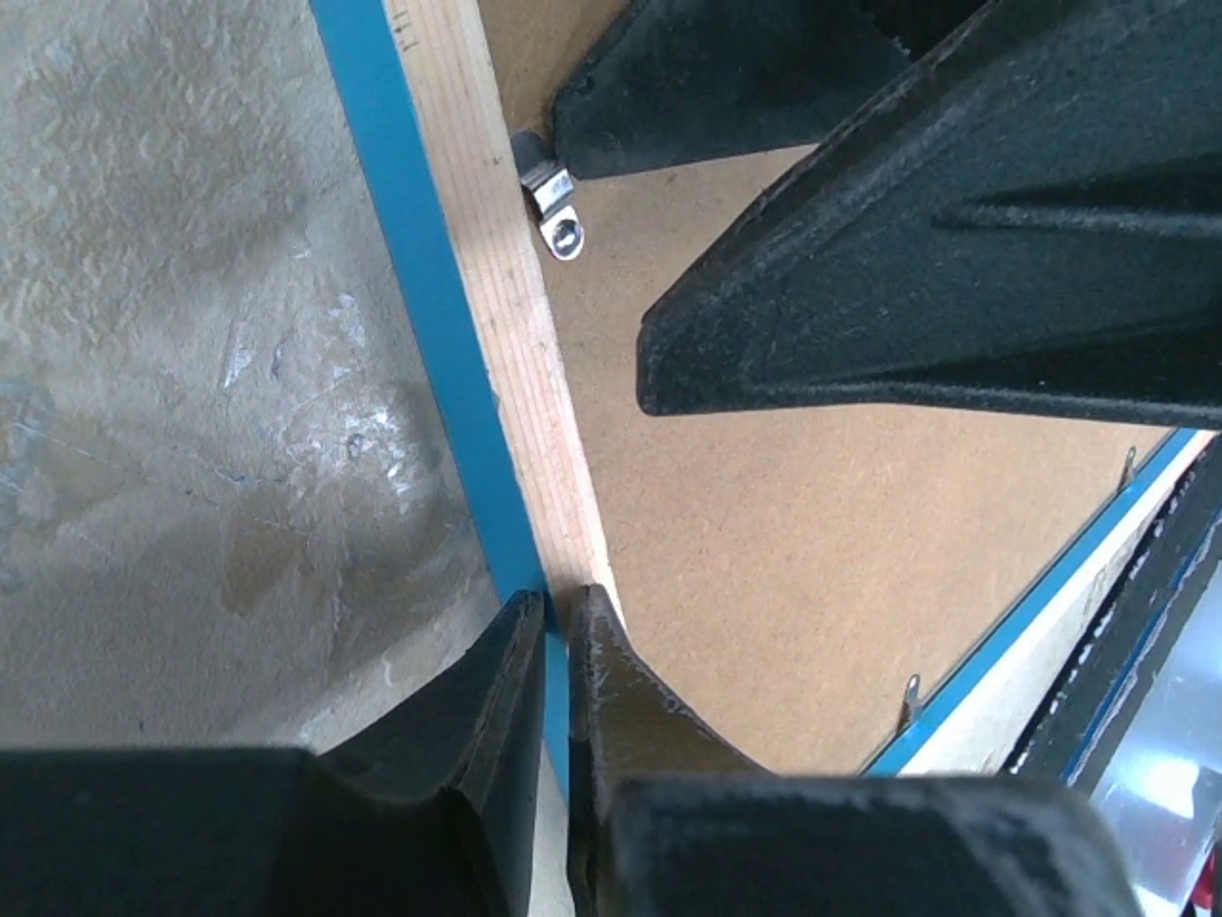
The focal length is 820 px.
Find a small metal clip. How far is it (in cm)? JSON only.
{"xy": [543, 176], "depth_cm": 13.6}
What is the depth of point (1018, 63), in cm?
6.9
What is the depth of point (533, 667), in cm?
11.2
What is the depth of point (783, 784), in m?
0.03
